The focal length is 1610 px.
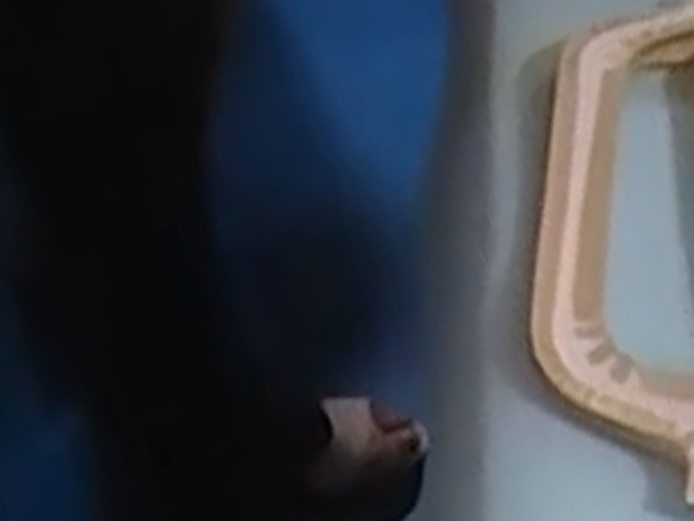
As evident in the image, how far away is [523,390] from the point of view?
1.582 feet

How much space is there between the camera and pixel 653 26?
60.0 cm

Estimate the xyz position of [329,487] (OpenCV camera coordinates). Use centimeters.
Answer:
(-1.4, 18.6, 134.0)

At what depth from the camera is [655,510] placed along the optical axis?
0.447m

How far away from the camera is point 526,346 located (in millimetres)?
484

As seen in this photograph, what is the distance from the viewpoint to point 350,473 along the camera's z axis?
4.394 feet

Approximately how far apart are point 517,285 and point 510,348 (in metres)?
0.024

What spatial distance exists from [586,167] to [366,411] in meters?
0.844

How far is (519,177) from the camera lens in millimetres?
550

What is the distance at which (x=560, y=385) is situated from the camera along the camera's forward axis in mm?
472

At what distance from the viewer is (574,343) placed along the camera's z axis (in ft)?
1.582

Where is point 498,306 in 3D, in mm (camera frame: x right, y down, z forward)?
(48, 15, 509)

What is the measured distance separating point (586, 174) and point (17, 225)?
3.237 feet

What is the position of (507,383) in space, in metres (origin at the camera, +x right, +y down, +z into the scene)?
(0.049, 0.037, 0.489)

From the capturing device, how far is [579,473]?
1.507 ft
